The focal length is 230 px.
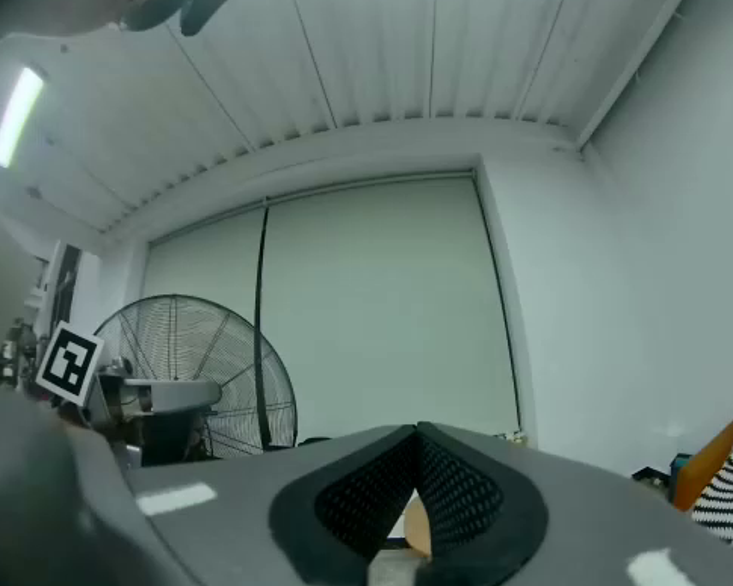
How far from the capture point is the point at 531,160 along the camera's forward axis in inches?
51.44

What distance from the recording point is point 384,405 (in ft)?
4.241

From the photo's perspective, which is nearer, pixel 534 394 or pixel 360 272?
pixel 534 394

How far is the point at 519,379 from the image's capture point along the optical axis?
3.644 feet

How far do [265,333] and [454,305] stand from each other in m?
1.319

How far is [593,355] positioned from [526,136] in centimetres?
161.2

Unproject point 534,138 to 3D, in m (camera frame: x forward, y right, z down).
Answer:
(1.253, 1.174, -1.207)

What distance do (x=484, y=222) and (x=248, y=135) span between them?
1924mm

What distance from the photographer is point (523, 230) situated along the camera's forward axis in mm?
1184

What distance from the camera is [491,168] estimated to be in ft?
4.415

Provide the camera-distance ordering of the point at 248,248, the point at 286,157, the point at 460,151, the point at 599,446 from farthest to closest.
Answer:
the point at 248,248, the point at 286,157, the point at 460,151, the point at 599,446

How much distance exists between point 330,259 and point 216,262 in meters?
1.089

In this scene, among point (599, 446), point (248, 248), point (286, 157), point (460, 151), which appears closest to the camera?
point (599, 446)

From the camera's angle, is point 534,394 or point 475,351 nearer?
point 534,394

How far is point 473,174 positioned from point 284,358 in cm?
193.0

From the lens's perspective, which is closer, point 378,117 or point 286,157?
point 378,117

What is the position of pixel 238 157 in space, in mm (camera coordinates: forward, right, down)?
(1815, -1154, -1175)

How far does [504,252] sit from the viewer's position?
1.239 meters

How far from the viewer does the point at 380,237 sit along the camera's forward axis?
159.4 centimetres

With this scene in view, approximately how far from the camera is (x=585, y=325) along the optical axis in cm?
94.4

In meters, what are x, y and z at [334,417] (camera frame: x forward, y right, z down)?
(1.346, -0.225, 0.782)

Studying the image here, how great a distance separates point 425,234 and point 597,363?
4.554 feet

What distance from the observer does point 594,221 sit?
3.563 ft
